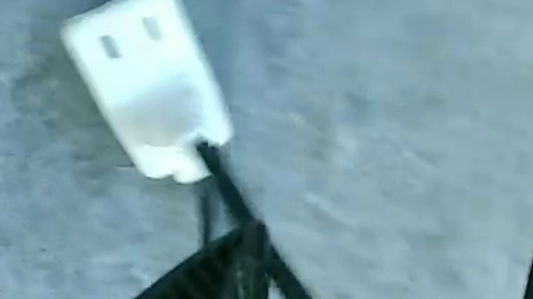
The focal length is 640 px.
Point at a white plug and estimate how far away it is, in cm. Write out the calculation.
Pixel: (137, 56)
Endpoints: (113, 1), (193, 181)
Apparent size = √((193 − 113)² + (181 − 1)²) = 197 px
True size ≈ 5.9 cm
Distance = focal length × true size / apparent size = 640 × 5.9 / 197 = 19.2 cm
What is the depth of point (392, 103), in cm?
21.2
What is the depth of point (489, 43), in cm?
21.1
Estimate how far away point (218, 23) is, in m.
0.195
